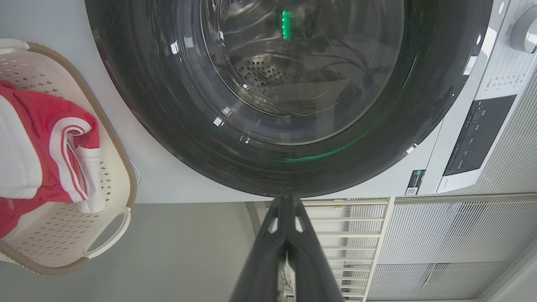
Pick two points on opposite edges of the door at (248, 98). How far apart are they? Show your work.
True size ≈ 45.7 cm
Edge pixels: (122, 98), (456, 98)
Apparent size = 456 − 122 = 334 px
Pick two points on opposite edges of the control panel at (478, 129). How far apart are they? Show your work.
True size ≈ 15.2 cm
Edge pixels: (457, 173), (495, 97)
Apparent size = √((495 − 457)² + (173 − 97)²) = 85 px
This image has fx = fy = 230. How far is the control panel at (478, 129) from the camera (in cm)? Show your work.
Distance = focal length × true size ÷ apparent size = 230 × 15.2 ÷ 85 = 41.1 cm
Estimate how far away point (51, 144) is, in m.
0.335
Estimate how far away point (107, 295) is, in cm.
51.8
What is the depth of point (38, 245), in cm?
33.1
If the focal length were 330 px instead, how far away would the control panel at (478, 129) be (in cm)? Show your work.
Distance = focal length × true size ÷ apparent size = 330 × 15.2 ÷ 85 = 59.0 cm
